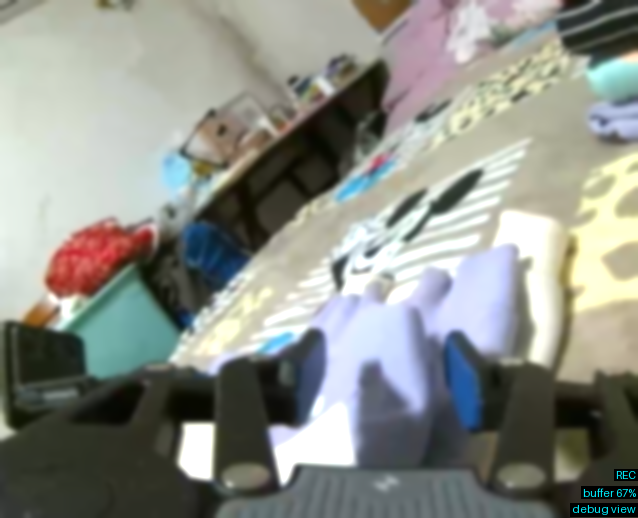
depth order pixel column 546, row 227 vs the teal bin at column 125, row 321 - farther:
teal bin at column 125, row 321
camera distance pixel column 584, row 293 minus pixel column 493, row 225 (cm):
-12.0
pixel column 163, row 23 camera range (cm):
209.5
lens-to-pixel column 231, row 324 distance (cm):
66.9
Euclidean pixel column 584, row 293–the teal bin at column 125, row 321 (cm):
132.8
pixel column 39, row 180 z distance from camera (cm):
166.9
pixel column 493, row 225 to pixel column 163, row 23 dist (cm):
232.8
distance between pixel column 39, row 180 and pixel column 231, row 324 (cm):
148.9
